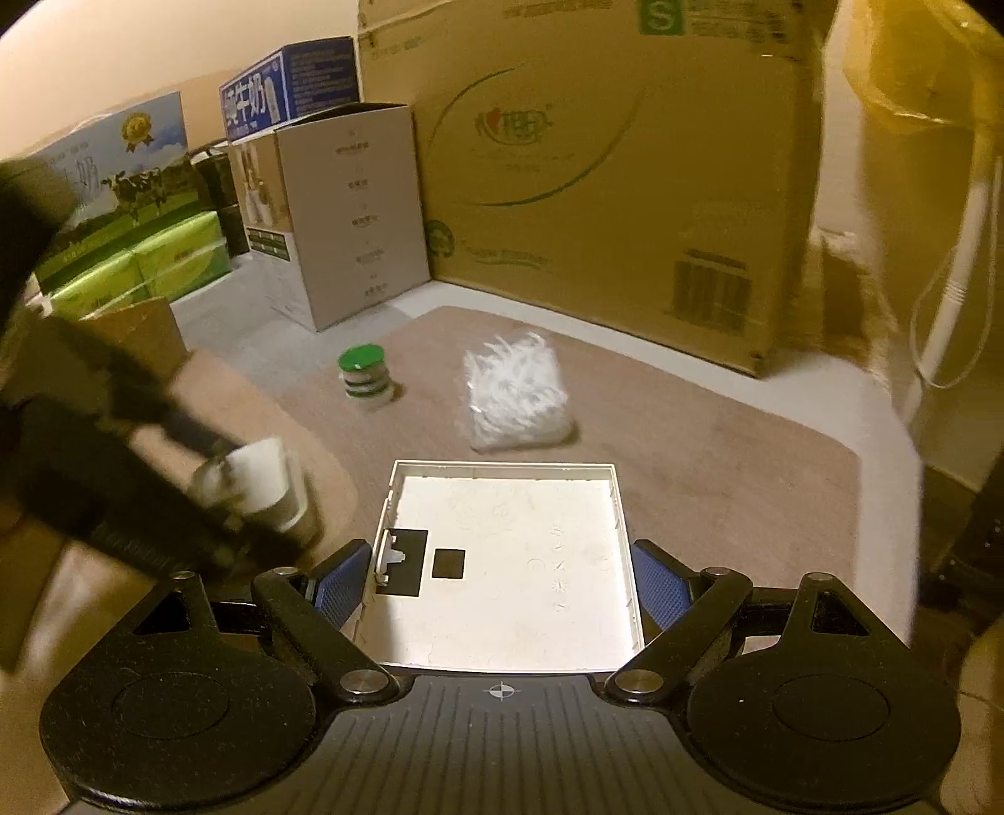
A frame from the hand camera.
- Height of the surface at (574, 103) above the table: 16.7 cm.
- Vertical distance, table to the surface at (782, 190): 13.1 cm.
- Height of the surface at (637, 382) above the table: 0.0 cm.
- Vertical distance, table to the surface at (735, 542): 0.0 cm.
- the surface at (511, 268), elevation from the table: 2.7 cm.
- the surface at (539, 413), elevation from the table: 1.9 cm.
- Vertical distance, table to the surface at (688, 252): 7.4 cm.
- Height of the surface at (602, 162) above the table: 12.5 cm.
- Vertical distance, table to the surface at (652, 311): 2.3 cm.
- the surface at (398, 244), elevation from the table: 4.5 cm.
